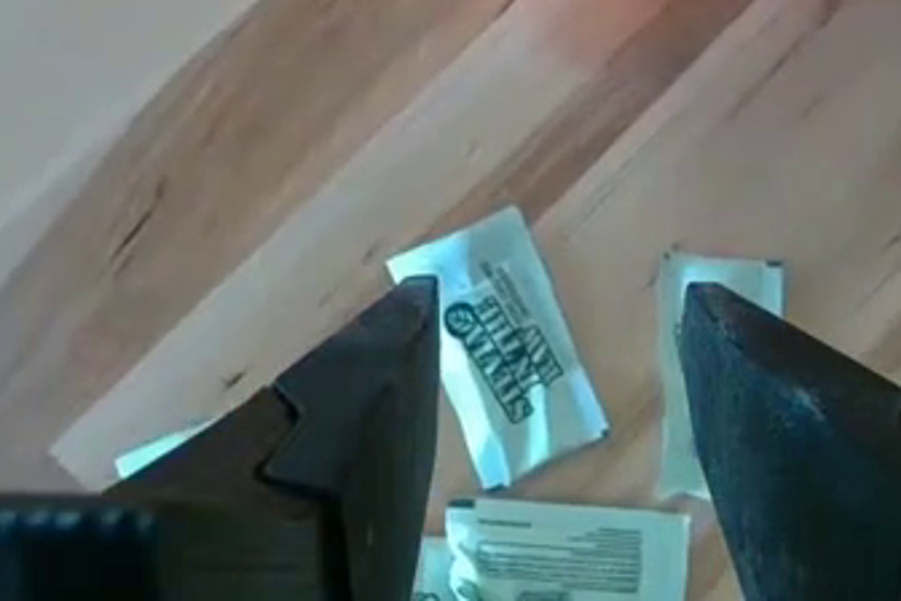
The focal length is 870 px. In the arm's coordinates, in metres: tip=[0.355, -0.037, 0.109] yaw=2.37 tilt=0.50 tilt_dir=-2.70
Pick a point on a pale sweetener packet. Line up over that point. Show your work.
Pale sweetener packet: at (569, 570)
Where the gripper would land: (452, 306)
Offset right in the image ≈ 0.029 m
Offset up in the image ≈ -0.064 m
Image right, in the arm's axes = (cos(yaw), sin(yaw)) = (cos(2.37), sin(2.37)) = (-0.717, 0.697)
Image up, in the arm's axes = (-sin(yaw), cos(yaw)) = (-0.697, -0.717)
Move = offset right × image right + offset up × image up = 0.029 × (-0.717, 0.697) + (-0.064) × (-0.697, -0.717) = (0.024, 0.066) m
Target = tip + move = (0.355, -0.037) + (0.024, 0.066) = (0.379, 0.029) m
Distance to move = √(0.024² + 0.066²) = 0.070 m
Lined up to begin with (within 0.02 m)? 0.070 ≥ 0.02, so no
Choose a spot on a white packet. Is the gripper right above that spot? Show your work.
White packet: at (516, 379)
Where the gripper would land: (452, 306)
Offset right in the image ≈ 0.016 m
Offset up in the image ≈ -0.018 m
Image right, in the arm's axes = (cos(yaw), sin(yaw)) = (cos(2.37), sin(2.37)) = (-0.717, 0.697)
Image up, in the arm's axes = (-sin(yaw), cos(yaw)) = (-0.697, -0.717)
Move = offset right × image right + offset up × image up = 0.016 × (-0.717, 0.697) + (-0.018) × (-0.697, -0.717) = (0.001, 0.024) m
Target = tip + move = (0.355, -0.037) + (0.001, 0.024) = (0.356, -0.013) m
Distance to move = √(0.001² + 0.024²) = 0.024 m
Lined up (within 0.02 m)? 0.024 ≥ 0.02, so no
